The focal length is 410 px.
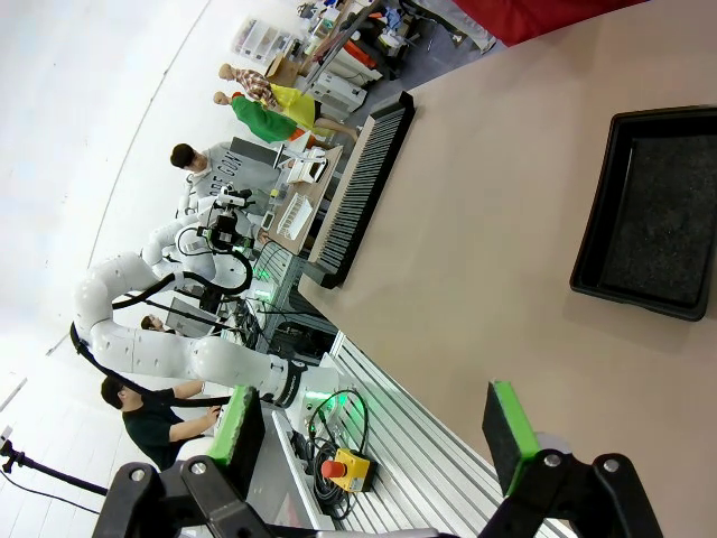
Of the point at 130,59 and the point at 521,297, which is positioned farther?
the point at 130,59

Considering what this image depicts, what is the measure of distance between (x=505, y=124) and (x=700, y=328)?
0.414 m

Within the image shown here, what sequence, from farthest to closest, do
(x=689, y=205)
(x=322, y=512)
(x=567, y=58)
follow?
(x=322, y=512) → (x=567, y=58) → (x=689, y=205)

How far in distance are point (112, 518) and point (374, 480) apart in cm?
77.9

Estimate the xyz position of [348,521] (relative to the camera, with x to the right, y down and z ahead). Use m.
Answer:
(-0.025, 0.545, 0.787)

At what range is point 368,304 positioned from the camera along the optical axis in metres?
0.742

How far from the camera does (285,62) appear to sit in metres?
4.278

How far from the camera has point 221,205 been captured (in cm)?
105.7

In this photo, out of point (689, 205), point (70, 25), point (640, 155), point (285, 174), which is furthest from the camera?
point (70, 25)

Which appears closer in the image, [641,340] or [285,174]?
[641,340]

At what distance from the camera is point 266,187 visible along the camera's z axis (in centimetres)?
296.7

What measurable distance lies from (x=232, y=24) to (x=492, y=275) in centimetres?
528.4

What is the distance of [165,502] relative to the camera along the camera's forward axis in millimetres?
99

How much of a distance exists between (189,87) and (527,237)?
5091mm

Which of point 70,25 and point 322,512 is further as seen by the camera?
point 70,25

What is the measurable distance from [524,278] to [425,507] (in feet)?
1.464

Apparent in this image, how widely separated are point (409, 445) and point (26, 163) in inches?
221.50

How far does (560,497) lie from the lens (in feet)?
0.313

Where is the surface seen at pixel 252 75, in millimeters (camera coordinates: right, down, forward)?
(-1065, -1995, 3548)

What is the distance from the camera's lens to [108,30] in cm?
369.9

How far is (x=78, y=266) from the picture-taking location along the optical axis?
439.6cm

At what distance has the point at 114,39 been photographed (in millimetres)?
3776

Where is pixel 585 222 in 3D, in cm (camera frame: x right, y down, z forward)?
(23.0, -5.6, 36.6)
